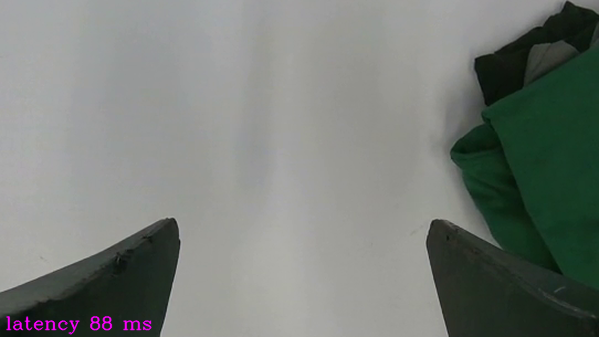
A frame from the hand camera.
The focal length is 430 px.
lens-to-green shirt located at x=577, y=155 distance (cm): 32.8
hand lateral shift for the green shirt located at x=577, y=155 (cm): 20.9 right
